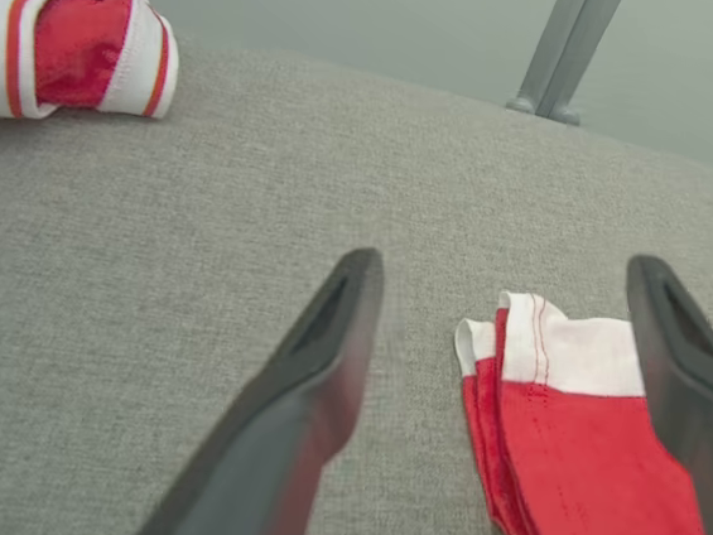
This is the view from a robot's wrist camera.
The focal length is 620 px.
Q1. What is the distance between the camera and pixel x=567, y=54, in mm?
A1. ~627 mm

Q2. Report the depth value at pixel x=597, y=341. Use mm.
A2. ~218 mm

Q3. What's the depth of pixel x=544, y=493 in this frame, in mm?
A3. ~171 mm

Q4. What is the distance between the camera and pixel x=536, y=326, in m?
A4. ~0.214 m

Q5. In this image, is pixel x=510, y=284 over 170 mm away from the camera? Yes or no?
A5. yes

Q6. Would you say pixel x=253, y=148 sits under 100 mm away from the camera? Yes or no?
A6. no

